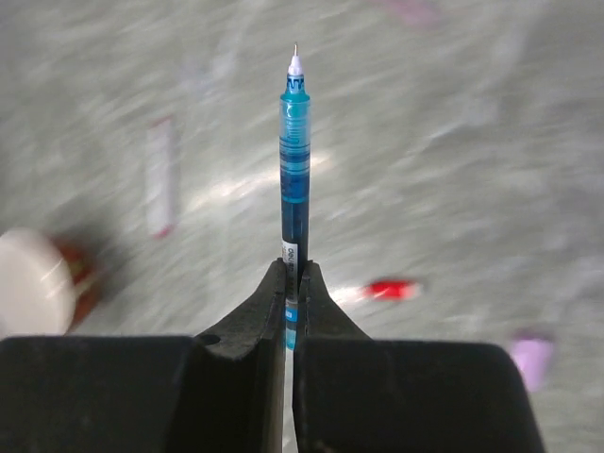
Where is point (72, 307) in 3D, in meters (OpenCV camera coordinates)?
(-0.220, 0.077, 0.342)

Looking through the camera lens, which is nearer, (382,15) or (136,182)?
(382,15)

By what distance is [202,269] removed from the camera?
366 mm

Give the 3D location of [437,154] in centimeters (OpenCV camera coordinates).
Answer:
(9.8, -5.4, 28.3)

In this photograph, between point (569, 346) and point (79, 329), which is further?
point (79, 329)

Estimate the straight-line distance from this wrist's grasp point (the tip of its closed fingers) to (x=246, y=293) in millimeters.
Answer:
218

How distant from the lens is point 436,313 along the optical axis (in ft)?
0.99

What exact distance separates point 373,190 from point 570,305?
0.17m

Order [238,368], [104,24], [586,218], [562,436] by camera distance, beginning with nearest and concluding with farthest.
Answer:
[238,368] < [586,218] < [562,436] < [104,24]

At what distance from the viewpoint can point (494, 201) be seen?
0.28 m

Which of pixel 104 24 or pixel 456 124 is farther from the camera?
pixel 104 24

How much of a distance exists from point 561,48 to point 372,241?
18.8 cm

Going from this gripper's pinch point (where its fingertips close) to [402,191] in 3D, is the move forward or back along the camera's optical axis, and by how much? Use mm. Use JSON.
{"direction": "forward", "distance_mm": 146}

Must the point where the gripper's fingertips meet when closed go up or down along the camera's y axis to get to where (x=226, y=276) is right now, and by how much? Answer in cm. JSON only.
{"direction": "down", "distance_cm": 3.3}

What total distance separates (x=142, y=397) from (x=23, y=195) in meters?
0.51

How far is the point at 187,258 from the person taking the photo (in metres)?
0.37

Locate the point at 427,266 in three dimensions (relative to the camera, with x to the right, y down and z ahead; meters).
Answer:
(0.096, 0.034, 0.299)

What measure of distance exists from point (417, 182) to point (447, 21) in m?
0.12

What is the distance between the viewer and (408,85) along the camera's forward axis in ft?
0.92

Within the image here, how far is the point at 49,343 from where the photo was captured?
0.03m

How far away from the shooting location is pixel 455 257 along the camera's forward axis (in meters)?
0.29

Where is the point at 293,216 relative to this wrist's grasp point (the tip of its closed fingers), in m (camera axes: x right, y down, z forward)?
(0.000, -0.021, -0.021)

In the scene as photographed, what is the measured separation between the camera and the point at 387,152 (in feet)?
0.96

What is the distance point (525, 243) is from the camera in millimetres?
275

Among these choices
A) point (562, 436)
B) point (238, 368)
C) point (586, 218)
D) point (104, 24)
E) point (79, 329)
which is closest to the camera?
point (238, 368)

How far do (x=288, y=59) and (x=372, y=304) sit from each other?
0.22m

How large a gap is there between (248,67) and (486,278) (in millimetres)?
262
